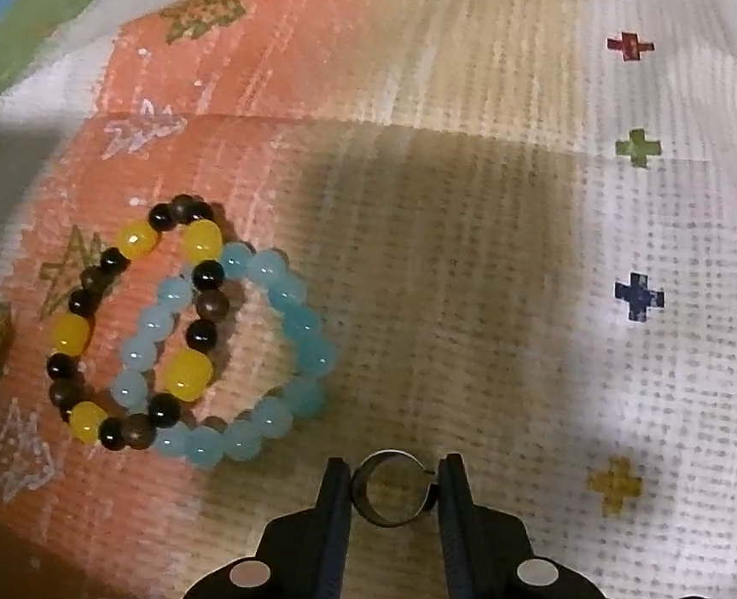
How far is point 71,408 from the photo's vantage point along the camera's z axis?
14.6cm

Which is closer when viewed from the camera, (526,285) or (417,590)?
(417,590)

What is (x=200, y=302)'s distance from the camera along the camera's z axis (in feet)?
0.484

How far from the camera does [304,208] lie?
0.169 metres

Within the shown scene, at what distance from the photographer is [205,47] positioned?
0.691 ft

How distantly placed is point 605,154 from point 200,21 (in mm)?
184

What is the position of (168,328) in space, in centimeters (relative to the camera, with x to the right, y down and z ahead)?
(-6.3, 0.8, 15.6)

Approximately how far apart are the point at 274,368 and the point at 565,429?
8.4 centimetres

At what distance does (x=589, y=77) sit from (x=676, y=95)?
1.43 inches

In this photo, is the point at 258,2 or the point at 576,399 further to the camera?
the point at 258,2

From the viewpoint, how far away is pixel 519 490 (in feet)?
0.414

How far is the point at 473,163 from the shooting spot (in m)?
0.169

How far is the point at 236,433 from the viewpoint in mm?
140

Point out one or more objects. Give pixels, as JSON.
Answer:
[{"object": "bracelets", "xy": [187, 340]}, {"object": "silver ring", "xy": [393, 491]}]

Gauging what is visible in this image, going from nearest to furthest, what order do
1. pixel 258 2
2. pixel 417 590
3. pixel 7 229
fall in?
pixel 417 590 < pixel 7 229 < pixel 258 2

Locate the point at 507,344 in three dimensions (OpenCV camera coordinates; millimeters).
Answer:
(39, 12, 143)

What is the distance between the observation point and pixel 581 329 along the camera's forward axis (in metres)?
0.141

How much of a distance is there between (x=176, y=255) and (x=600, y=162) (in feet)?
0.485
